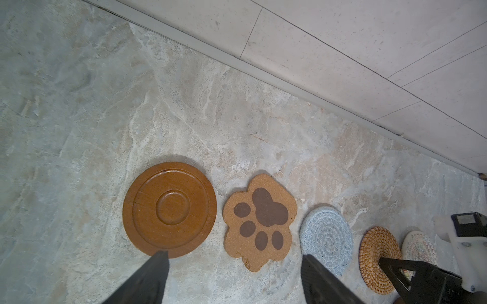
For the patterned round coaster @ (325, 232) to get to the brown disc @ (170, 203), it must be dragged across the image to the left.
If the brown disc were picked up and set down at the paw-print coaster @ (259, 211), it would have traveled across the image to the right.
